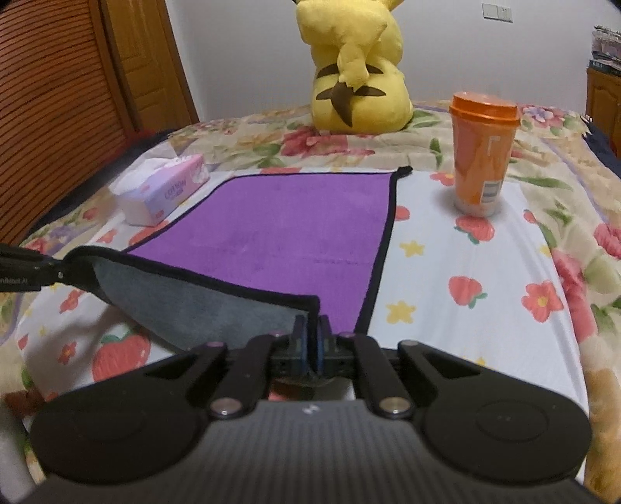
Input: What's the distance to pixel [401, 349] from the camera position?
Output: 0.085 m
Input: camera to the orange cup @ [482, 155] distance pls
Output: 0.240 m
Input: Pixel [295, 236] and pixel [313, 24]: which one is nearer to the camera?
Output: pixel [295, 236]
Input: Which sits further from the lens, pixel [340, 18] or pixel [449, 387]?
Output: pixel [340, 18]
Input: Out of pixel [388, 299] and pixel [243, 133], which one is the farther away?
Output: pixel [243, 133]
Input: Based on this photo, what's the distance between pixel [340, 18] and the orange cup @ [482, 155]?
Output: 0.423 m
